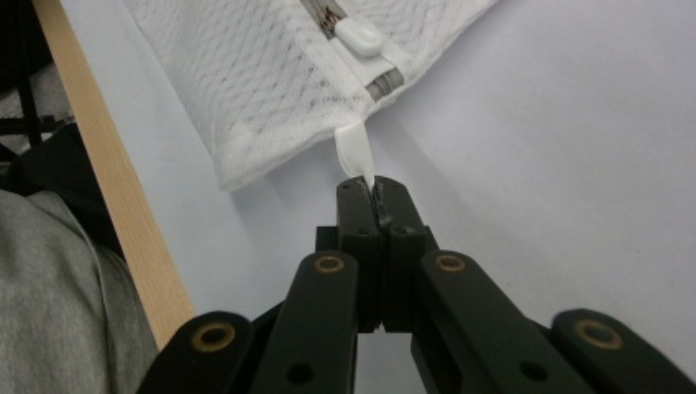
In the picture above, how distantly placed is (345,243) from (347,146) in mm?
56

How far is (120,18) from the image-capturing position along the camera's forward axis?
219 millimetres

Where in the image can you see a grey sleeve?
[56,302]

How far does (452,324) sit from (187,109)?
0.527ft

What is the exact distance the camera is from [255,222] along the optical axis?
149 millimetres

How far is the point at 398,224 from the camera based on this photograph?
0.08 meters

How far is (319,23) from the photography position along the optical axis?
161 mm

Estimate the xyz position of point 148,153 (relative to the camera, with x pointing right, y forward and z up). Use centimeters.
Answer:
(-9.9, 17.6, 2.1)

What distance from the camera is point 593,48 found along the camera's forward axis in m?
0.14

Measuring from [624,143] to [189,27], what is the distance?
20.2 cm

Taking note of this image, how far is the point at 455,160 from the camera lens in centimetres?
13.6

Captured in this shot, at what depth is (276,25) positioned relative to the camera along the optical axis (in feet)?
0.53

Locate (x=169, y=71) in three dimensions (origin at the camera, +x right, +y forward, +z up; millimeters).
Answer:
(-94, 187, 66)

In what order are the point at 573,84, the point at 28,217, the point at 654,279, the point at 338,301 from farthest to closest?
the point at 28,217 > the point at 573,84 > the point at 654,279 > the point at 338,301

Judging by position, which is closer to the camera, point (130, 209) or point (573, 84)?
point (573, 84)

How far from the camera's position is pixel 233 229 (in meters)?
0.15

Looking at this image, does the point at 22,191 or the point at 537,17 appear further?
the point at 22,191

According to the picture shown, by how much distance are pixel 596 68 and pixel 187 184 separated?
0.17 m
